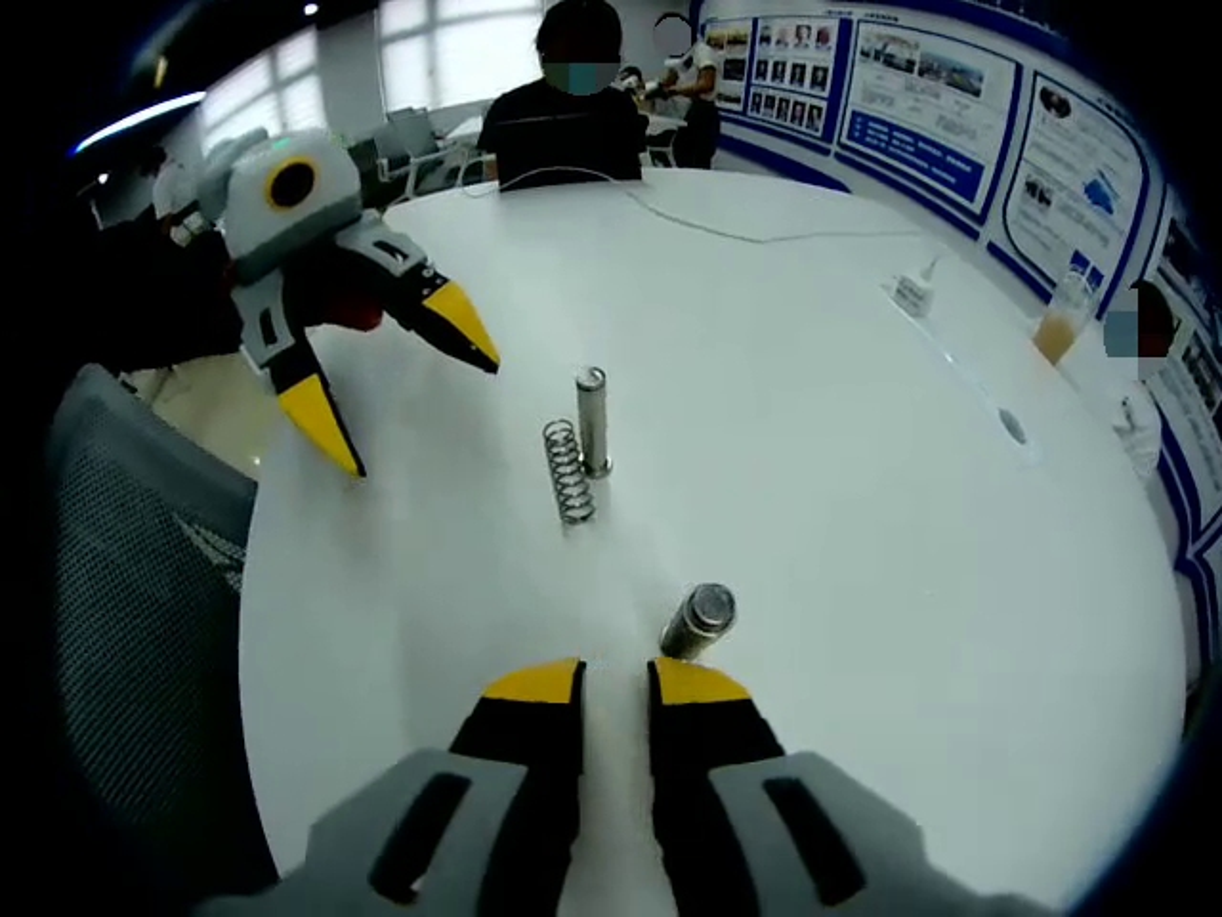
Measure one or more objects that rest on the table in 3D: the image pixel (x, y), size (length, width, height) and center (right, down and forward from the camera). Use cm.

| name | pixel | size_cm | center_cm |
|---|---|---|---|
| metal cylinder | [590, 384] | [1.3, 0.9, 5.9] | [-0.7, -1.2, 17.2] |

